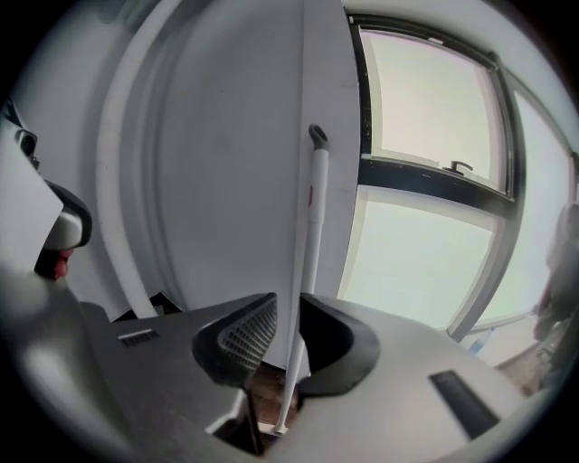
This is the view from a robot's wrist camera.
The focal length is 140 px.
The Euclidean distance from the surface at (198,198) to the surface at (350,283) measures 27.6 inches.
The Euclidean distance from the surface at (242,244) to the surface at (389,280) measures 25.5 inches.
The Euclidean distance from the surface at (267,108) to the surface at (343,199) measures 8.8 inches.
